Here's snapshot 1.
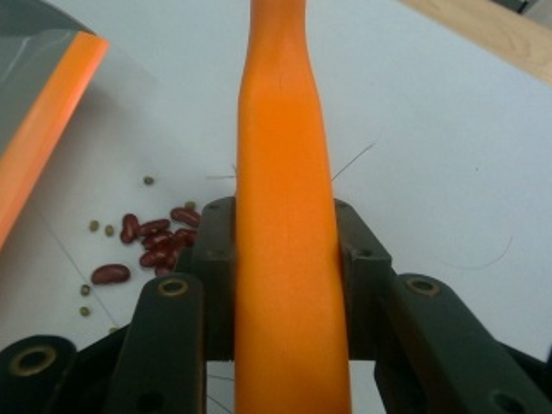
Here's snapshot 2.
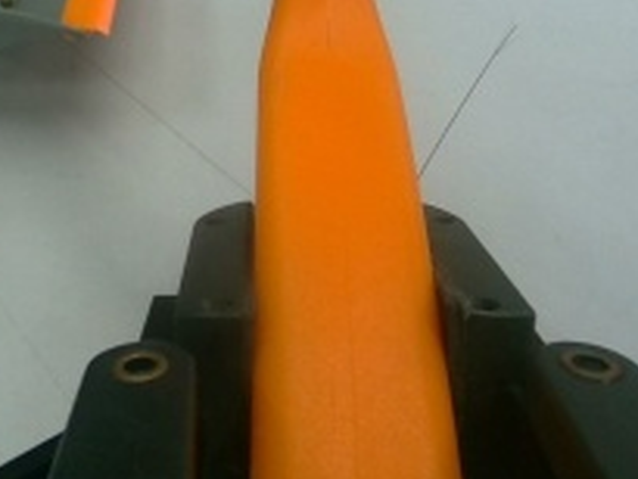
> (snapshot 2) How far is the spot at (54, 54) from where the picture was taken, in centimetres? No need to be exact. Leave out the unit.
30
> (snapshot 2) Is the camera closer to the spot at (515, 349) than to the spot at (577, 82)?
Yes
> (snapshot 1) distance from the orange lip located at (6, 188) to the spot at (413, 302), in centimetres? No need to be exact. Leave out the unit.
16
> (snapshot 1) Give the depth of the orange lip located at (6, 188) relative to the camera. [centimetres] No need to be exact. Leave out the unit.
15
